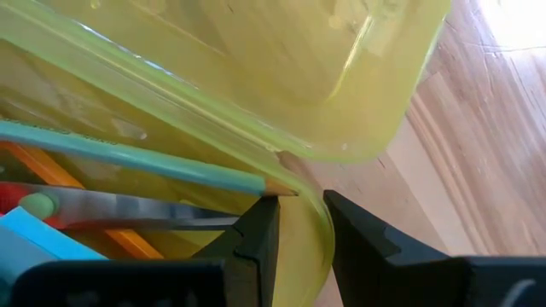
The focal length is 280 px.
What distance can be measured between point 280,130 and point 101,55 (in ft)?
0.257

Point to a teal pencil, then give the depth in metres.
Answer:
(128, 155), 0.099 metres

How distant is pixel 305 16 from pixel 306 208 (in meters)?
0.083

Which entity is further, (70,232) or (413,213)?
(413,213)

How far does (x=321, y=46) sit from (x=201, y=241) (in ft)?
0.321

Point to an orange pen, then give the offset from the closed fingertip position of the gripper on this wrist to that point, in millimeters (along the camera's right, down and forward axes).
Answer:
(128, 243), offset (-68, 16, -3)

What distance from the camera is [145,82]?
0.113m

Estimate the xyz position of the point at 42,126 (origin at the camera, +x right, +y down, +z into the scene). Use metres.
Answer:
(-0.093, -0.011, 0.108)

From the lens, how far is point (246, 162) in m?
0.119

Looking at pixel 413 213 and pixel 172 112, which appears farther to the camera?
pixel 413 213

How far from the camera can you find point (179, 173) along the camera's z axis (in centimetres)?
10.1

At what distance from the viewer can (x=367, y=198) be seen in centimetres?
13.2

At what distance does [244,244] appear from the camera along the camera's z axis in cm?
6.4

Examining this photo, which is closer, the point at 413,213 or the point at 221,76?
the point at 221,76

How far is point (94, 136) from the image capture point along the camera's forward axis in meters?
0.112

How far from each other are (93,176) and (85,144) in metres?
0.017

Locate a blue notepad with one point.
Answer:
(43, 239)

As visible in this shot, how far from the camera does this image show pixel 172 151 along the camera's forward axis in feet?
0.379

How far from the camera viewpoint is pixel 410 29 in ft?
0.410

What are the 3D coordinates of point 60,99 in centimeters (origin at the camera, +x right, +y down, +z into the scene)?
(-8.6, -2.2, 10.8)
